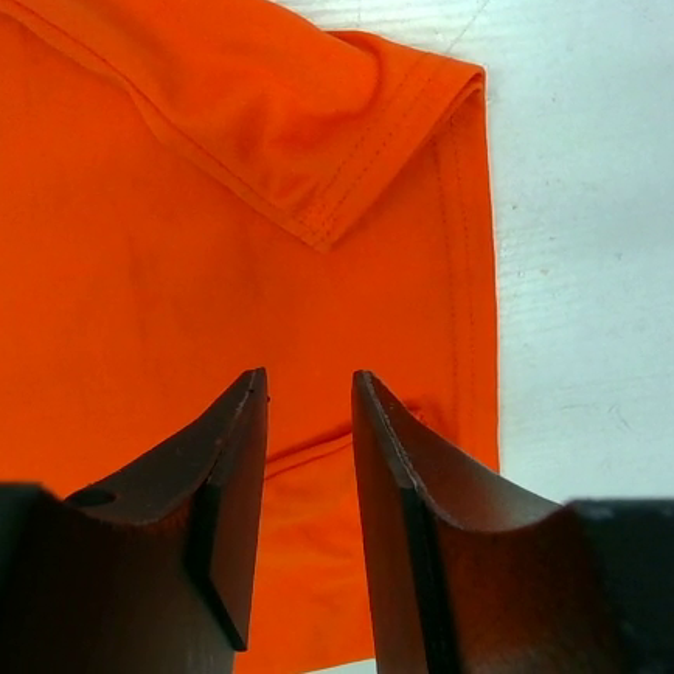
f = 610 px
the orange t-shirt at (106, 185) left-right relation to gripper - Left
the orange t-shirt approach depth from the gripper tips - 0.09 m
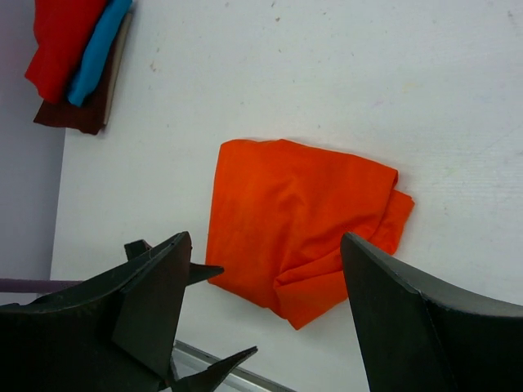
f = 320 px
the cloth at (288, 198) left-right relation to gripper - Right
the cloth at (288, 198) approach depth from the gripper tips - 0.16 m
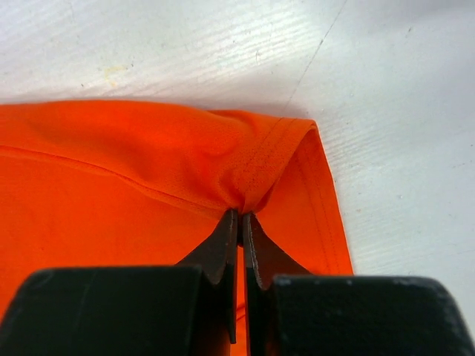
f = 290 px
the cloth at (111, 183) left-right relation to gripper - Left
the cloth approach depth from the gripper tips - 0.04 m
